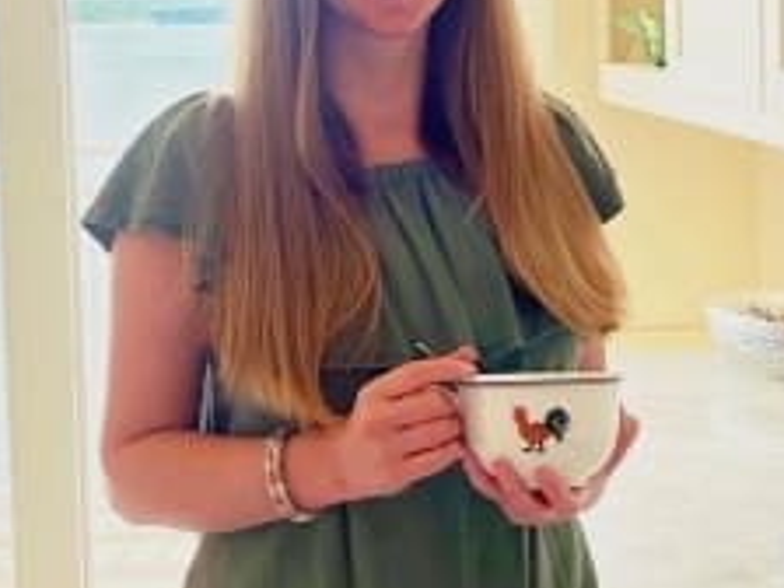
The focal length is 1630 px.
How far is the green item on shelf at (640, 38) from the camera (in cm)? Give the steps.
Opposite edges: (645, 9), (645, 64)
True size ≈ 8.9 cm
Apparent size = 64 - 9 = 55 px
Depth = focal length × true size / apparent size = 1630 × 8.9 / 55 = 263.8 cm
